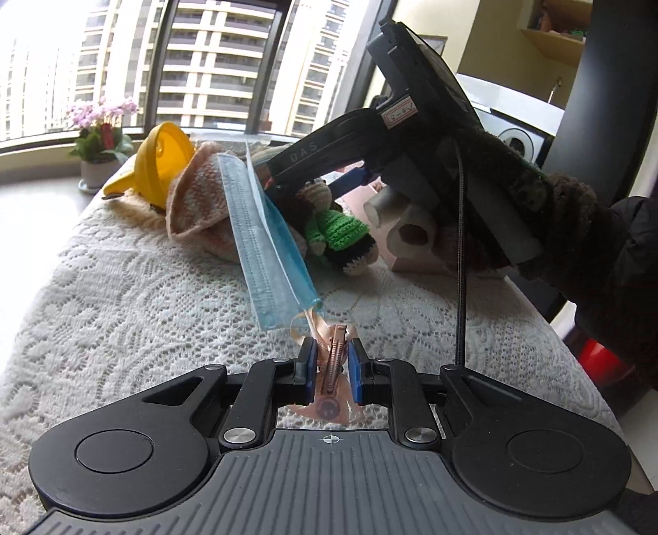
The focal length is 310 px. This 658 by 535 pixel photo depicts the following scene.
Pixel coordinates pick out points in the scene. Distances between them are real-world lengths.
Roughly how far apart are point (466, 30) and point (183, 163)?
5.266ft

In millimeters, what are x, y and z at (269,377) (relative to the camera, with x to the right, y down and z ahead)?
(-18, 32, 88)

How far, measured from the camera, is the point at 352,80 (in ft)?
6.215

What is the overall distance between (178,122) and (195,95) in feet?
0.683

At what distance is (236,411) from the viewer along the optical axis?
2.70 inches

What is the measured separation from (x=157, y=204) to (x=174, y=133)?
87 millimetres

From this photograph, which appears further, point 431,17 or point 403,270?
point 431,17

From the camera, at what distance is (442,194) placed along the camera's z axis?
0.181 meters

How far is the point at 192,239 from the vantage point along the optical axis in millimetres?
258

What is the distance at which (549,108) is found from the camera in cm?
83.0

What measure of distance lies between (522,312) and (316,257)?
27.1cm

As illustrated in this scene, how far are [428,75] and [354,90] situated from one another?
2.138 meters

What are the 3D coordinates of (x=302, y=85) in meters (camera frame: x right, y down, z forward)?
(-0.185, -1.262, 1.818)

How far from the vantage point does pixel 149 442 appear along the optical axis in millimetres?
52

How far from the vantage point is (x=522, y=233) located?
15.8cm

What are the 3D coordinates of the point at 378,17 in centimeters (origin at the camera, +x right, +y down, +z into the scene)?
(34.3, -176.8, 158.5)

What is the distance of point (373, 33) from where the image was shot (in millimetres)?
1665

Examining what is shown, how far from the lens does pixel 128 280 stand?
206 millimetres

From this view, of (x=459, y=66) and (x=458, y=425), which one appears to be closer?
(x=458, y=425)

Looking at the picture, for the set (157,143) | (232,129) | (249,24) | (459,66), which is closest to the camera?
(157,143)

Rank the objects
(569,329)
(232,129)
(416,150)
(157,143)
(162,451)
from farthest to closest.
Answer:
(232,129), (569,329), (157,143), (416,150), (162,451)

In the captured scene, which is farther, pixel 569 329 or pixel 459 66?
pixel 459 66

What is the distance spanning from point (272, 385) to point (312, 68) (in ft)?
7.189
